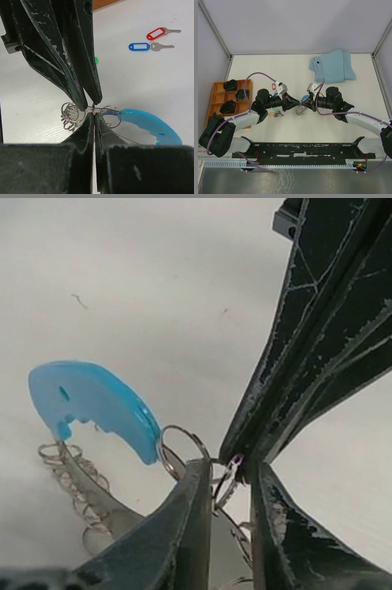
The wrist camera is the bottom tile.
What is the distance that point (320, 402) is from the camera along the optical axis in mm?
171

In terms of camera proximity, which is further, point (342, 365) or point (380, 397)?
point (380, 397)

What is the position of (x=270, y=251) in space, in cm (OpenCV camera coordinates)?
(6.8, -12.9, 47.9)

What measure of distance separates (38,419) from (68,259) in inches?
5.83

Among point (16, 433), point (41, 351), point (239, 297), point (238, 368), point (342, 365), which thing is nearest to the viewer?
point (342, 365)

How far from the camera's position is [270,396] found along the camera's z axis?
0.483 ft

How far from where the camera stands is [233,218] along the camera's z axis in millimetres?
497

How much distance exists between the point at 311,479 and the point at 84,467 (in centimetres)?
14.3

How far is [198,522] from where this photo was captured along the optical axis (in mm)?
103

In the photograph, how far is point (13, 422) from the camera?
32.2 centimetres

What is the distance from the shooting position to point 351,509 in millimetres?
334

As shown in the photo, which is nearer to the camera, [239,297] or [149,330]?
[149,330]

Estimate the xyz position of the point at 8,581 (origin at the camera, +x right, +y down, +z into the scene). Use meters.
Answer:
(-0.012, 0.012, 0.034)

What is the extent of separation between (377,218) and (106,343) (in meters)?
0.27

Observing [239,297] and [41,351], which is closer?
[41,351]

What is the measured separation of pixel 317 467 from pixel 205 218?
0.856 feet

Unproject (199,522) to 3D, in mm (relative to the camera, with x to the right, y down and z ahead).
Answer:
(1, 26, 105)

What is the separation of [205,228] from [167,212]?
3.7cm

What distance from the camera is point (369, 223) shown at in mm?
127

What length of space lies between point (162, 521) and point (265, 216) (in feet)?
1.52

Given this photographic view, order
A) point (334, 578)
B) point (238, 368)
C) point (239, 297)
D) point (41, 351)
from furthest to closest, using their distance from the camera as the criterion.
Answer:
point (239, 297) > point (238, 368) > point (41, 351) > point (334, 578)

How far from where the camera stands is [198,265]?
446 mm

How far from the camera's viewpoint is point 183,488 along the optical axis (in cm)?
12.1
